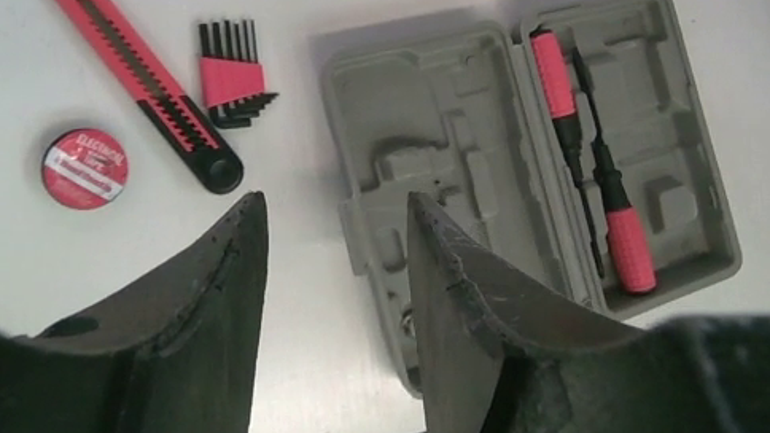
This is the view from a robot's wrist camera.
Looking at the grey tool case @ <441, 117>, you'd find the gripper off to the left in this shot.
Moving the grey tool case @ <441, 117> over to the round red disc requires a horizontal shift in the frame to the left.
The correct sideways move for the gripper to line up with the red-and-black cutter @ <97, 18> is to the left.
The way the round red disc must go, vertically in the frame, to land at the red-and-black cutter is up.
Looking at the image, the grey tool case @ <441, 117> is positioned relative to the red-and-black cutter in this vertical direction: down.
